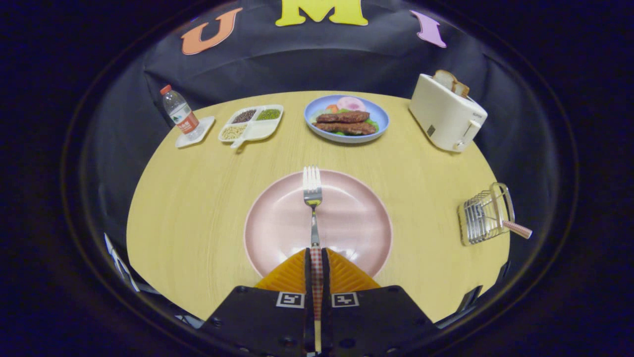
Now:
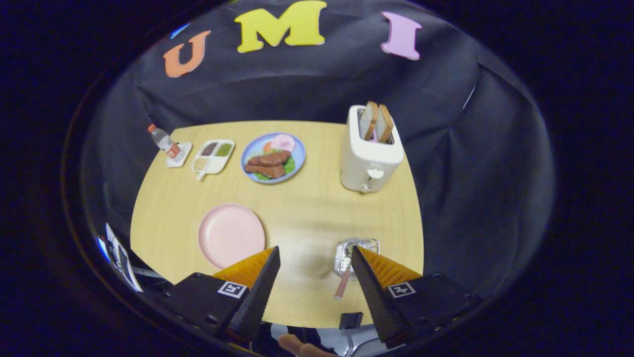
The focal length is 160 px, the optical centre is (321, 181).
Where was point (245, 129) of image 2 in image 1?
[290, 97]
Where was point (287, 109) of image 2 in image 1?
[332, 82]
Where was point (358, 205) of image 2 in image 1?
[454, 165]
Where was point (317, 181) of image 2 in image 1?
[408, 142]
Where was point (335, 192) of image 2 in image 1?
[429, 153]
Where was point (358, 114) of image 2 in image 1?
[426, 80]
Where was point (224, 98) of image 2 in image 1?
[255, 71]
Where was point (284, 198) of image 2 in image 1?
[382, 161]
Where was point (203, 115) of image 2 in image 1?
[225, 94]
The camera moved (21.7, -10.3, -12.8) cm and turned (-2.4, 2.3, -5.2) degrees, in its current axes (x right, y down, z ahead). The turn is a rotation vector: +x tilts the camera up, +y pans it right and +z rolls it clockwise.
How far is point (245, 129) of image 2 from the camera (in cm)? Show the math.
In image 1: (290, 97)
Lens distortion: too large to triangulate
Depth ≈ 56.8 cm
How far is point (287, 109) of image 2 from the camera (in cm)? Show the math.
In image 1: (332, 82)
Lens distortion: too large to triangulate
Depth ≈ 63.8 cm
